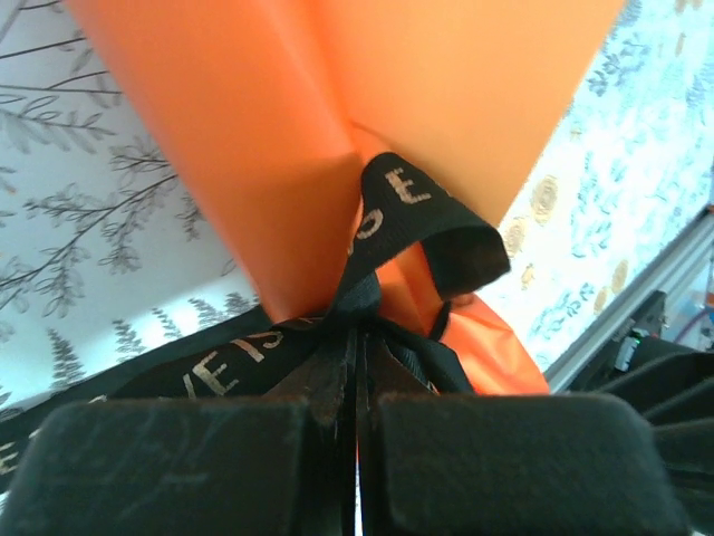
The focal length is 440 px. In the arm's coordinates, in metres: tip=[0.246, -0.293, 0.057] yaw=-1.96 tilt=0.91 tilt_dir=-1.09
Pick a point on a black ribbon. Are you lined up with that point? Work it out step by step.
Black ribbon: at (396, 207)
Going straight down, the gripper lands at: (286, 294)
Error right in the image ~ -0.020 m (as if seen from straight overhead; perspective puts the point's pixel right of the landing spot)
Error up in the image ~ 0.043 m
Image right, in the arm's axes = (cos(yaw), sin(yaw)) = (cos(-1.96), sin(-1.96)) = (-0.379, -0.925)
Image up, in the arm's axes = (-sin(yaw), cos(yaw)) = (0.925, -0.379)
Move = error right * image right + error up * image up = -0.020 * (-0.379, -0.925) + 0.043 * (0.925, -0.379) = (0.047, 0.002) m
Target = tip + move = (0.246, -0.293) + (0.047, 0.002) = (0.293, -0.291) m
Length of the move = sqrt(0.047**2 + 0.002**2) = 0.047 m
Lined up (within 0.02 m)? 0.047 >= 0.02, so no
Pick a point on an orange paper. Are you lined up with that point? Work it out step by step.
Orange paper: at (335, 101)
Going straight down, the gripper lands at: (286, 294)
Error right in the image ~ -0.025 m (as if seen from straight overhead; perspective puts the point's pixel right of the landing spot)
Error up in the image ~ 0.066 m
Image right, in the arm's axes = (cos(yaw), sin(yaw)) = (cos(-1.96), sin(-1.96)) = (-0.379, -0.925)
Image up, in the arm's axes = (-sin(yaw), cos(yaw)) = (0.925, -0.379)
Move = error right * image right + error up * image up = -0.025 * (-0.379, -0.925) + 0.066 * (0.925, -0.379) = (0.071, -0.002) m
Target = tip + move = (0.246, -0.293) + (0.071, -0.002) = (0.317, -0.295) m
Length of the move = sqrt(0.071**2 + (-0.002)**2) = 0.071 m
Lined up (within 0.02 m)? 0.071 >= 0.02, so no
